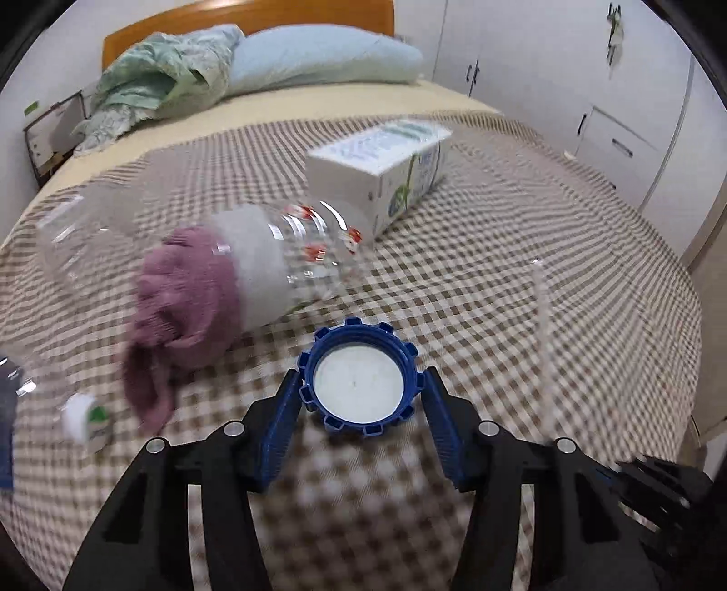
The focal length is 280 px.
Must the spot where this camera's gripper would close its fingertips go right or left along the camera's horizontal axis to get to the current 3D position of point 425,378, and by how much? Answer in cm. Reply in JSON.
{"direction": "right", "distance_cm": 2.8}

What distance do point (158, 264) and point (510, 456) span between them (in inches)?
6.48

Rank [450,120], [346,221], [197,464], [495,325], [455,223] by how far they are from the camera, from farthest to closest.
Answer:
[450,120], [455,223], [495,325], [346,221], [197,464]

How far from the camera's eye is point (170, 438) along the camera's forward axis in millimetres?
113

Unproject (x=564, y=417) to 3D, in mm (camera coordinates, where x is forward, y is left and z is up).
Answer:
(146, -141, -76)

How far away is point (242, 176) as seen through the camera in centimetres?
28.7

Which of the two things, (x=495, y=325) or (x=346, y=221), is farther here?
(x=495, y=325)

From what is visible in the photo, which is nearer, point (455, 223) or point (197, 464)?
point (197, 464)

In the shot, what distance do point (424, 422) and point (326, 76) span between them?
3.640 ft

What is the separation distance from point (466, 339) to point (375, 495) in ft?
0.379

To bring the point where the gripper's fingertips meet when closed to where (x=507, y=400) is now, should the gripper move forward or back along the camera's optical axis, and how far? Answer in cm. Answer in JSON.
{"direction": "forward", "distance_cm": 2.3}

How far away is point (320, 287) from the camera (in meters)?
0.151

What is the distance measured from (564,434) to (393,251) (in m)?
0.194

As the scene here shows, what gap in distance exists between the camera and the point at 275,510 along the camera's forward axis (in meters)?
0.100

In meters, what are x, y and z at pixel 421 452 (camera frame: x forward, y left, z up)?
(0.127, -0.031, -0.073)

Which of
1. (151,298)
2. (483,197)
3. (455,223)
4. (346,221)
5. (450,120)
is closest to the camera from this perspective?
(151,298)

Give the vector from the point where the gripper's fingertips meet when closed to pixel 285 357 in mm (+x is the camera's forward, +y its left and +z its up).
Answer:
(25, 42, 6)

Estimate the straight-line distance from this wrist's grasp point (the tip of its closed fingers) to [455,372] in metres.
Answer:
0.068

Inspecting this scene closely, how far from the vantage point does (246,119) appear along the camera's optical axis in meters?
0.474

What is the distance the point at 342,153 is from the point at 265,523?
25.9 centimetres

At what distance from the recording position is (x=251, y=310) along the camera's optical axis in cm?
12.7

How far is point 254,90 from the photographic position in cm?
69.5

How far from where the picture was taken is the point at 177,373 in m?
0.133

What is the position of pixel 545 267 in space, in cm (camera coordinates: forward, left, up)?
(24.6, -19.4, 4.0)

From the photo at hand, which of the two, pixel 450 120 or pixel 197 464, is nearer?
pixel 197 464

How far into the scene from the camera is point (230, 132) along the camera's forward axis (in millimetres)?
401

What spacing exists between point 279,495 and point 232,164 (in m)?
0.364
